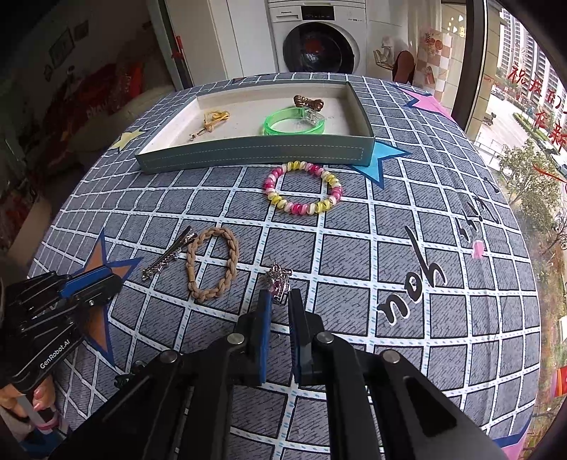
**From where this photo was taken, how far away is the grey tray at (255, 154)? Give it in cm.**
21.6 centimetres

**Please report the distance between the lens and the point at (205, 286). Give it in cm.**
15.7 centimetres

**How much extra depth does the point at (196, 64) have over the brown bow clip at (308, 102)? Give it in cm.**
59.4 centimetres

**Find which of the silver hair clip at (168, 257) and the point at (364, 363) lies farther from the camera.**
The silver hair clip at (168, 257)

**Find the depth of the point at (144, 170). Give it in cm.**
24.9 centimetres

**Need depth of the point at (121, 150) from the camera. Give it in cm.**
34.0 centimetres

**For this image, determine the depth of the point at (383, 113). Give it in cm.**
27.8 centimetres

